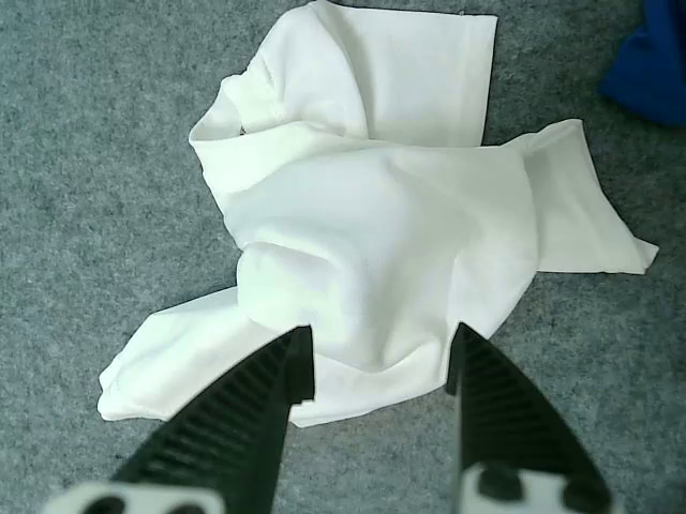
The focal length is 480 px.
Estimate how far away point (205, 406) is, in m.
0.098
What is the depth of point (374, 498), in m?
0.279
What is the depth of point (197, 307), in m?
0.254
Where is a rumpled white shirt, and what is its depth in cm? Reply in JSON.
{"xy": [375, 224], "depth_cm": 19.5}
